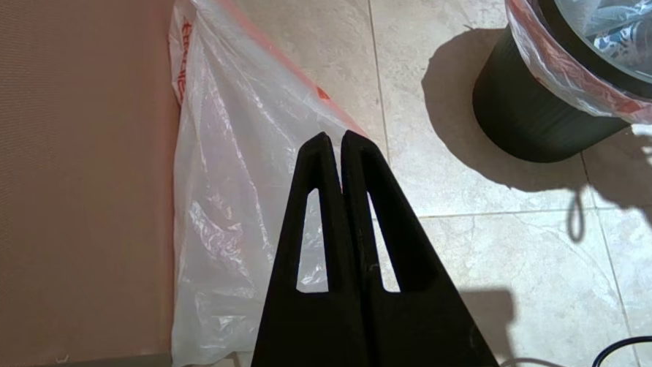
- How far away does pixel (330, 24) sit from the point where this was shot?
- It's roughly 80.6 cm from the lens.
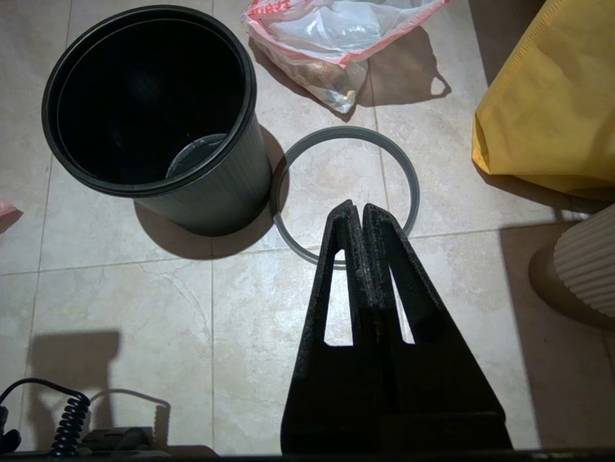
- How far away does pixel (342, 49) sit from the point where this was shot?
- It's roughly 66.3 cm from the lens.
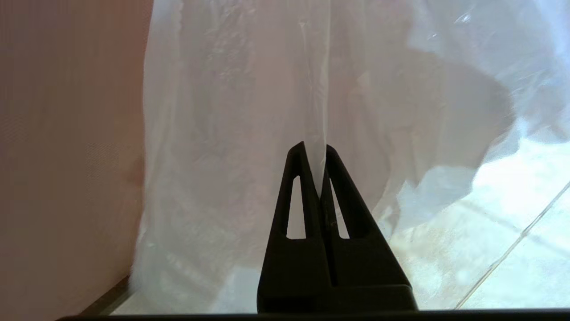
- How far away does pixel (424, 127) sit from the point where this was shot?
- It's roughly 25.9 cm from the lens.
